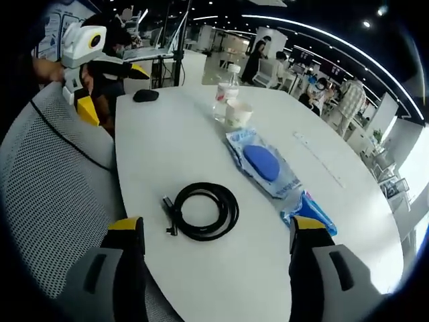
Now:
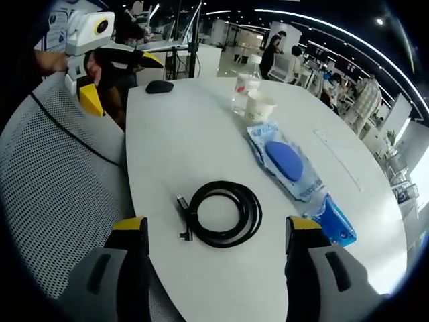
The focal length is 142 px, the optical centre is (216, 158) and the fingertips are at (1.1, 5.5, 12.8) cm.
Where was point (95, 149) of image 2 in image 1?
[89, 155]
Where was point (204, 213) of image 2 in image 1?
[187, 210]
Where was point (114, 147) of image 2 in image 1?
[106, 154]
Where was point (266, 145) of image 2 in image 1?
[244, 149]
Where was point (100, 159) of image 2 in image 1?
[94, 165]
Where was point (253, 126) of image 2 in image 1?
[232, 132]
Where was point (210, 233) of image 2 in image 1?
[193, 228]
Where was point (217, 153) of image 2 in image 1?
[198, 158]
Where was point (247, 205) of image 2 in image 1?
[226, 203]
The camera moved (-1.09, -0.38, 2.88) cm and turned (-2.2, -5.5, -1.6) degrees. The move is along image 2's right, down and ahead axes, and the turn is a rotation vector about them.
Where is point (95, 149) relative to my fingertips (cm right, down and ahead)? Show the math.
In image 1: (89, 155)
Lens distortion: too large to triangulate
Depth by eye ≈ 17.1 cm
Right of the camera ≈ -20.2 cm
Down from the camera ≈ -1.5 cm
From the fingertips = (right, down, depth) - fingertips = (-20.2, -1.5, 17.1) - (1.1, 5.5, 12.8) = (-21.3, -7.0, 4.3) cm
Would the fingertips close on that exact spot? no
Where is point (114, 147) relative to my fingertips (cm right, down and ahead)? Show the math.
In image 1: (106, 154)
Lens distortion: too large to triangulate
Depth by eye ≈ 23.5 cm
Right of the camera ≈ -20.8 cm
Down from the camera ≈ -2.1 cm
From the fingertips = (right, down, depth) - fingertips = (-20.8, -2.1, 23.5) - (1.1, 5.5, 12.8) = (-21.9, -7.6, 10.7) cm
Would the fingertips close on that exact spot? no
